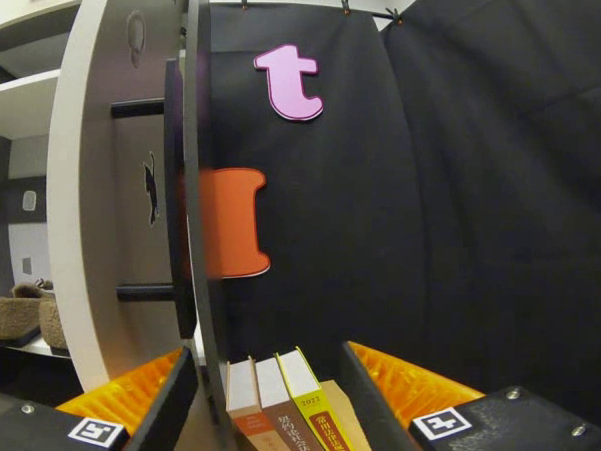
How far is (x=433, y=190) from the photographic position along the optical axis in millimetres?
919

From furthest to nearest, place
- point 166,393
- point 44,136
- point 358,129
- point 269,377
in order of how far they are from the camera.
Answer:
1. point 358,129
2. point 44,136
3. point 269,377
4. point 166,393

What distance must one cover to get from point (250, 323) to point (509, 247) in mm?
721

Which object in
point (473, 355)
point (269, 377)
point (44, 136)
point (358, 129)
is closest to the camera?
point (269, 377)

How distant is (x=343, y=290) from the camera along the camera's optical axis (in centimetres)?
88.0

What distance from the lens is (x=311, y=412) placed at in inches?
14.87

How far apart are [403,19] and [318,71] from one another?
50.2 centimetres

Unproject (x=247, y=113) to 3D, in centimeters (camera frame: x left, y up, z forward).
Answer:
(15.1, 37.3, 87.9)

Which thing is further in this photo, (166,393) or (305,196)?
(305,196)

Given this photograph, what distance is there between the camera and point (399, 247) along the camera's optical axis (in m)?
0.909

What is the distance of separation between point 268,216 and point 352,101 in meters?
0.497

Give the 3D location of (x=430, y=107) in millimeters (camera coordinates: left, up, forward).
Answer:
(-438, 422, 921)

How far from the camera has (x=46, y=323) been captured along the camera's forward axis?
28.1cm

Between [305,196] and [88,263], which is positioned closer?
[88,263]

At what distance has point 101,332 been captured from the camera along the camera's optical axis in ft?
0.351

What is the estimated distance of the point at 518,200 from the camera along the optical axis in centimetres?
66.4

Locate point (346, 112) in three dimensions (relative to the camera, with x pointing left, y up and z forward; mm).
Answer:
(-152, 395, 936)

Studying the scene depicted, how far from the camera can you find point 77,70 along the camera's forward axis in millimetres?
98

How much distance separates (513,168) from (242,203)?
73.0 cm

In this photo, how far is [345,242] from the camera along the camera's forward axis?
0.893 m

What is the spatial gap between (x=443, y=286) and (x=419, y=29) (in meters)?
1.000

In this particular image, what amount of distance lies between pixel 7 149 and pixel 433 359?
136.2 cm

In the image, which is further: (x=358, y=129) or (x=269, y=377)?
(x=358, y=129)
